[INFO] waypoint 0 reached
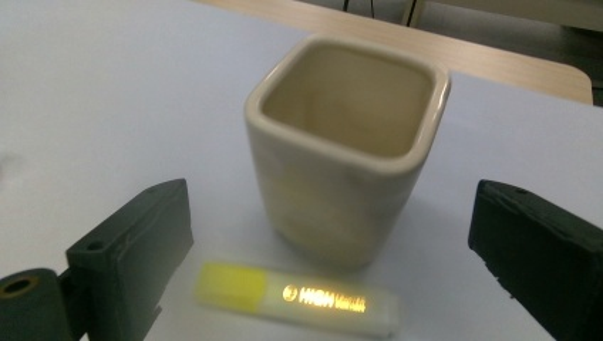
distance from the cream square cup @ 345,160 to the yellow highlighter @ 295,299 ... 10 centimeters
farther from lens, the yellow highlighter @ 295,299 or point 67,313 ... the yellow highlighter @ 295,299
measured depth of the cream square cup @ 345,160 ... 13 centimeters
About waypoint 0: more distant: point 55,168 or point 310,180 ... point 55,168
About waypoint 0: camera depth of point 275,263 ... 20 centimeters
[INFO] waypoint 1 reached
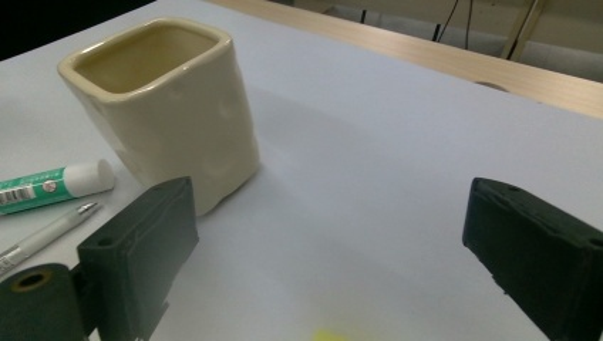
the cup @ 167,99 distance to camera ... 15 centimeters
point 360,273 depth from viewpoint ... 19 centimeters
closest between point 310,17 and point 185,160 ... point 185,160
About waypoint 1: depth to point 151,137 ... 16 centimeters
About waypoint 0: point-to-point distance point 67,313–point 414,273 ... 18 centimeters
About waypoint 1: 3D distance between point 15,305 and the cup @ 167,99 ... 12 centimeters
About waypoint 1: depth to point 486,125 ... 27 centimeters
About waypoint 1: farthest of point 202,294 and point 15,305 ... point 202,294
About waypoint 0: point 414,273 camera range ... 19 centimeters
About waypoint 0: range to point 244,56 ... 34 centimeters
